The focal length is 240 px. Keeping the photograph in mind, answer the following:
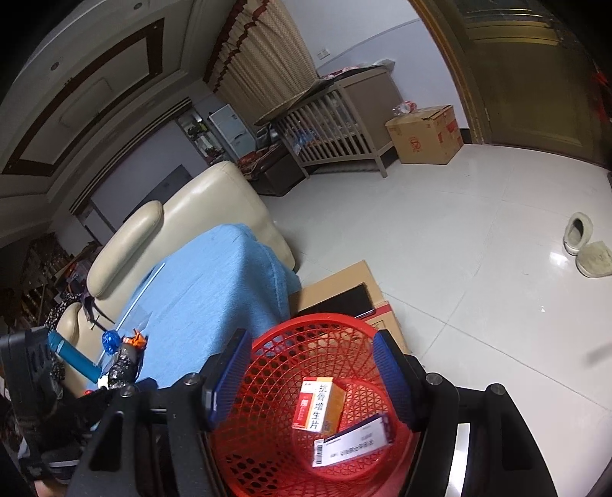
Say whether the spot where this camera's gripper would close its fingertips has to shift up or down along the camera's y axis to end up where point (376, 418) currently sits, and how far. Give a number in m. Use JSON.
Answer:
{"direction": "down", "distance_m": 0.140}

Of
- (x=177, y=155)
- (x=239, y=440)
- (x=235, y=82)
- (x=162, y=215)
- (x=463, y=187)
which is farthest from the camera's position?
(x=177, y=155)

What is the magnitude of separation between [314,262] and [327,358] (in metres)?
1.139

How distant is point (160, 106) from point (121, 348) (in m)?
5.379

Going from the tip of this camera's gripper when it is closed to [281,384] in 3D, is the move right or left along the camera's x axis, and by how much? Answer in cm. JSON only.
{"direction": "left", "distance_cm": 4.3}

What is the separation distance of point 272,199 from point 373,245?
79.09 inches

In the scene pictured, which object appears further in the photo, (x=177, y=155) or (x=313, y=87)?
(x=177, y=155)

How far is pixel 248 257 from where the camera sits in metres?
0.433

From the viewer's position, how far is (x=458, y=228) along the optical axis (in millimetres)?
990

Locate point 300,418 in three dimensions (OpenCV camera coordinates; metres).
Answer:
(-0.011, 0.190, 0.256)

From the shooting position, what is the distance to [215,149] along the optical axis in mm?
4314

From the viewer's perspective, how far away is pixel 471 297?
73.2 centimetres

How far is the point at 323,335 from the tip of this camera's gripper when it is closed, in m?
0.178

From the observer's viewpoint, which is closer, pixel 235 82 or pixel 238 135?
pixel 235 82

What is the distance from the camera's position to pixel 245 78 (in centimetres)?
276.7

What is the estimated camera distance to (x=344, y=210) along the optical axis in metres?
1.708

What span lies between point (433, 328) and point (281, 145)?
8.816 feet

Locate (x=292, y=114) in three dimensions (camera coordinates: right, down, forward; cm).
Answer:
(-17.2, -151.8, 196.0)

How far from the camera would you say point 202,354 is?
27.3 centimetres

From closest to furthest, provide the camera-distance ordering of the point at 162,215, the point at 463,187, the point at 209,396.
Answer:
the point at 209,396 → the point at 162,215 → the point at 463,187

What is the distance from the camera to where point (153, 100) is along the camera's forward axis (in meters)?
3.120

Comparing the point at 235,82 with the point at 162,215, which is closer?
the point at 162,215

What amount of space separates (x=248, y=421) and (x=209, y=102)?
5580 mm

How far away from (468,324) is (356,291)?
534 mm

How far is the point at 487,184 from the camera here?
3.463 feet

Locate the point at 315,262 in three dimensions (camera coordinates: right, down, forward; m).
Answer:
(0.035, -0.034, 1.430)

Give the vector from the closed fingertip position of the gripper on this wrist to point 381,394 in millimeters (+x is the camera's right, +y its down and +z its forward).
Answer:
(91, 123, 129)
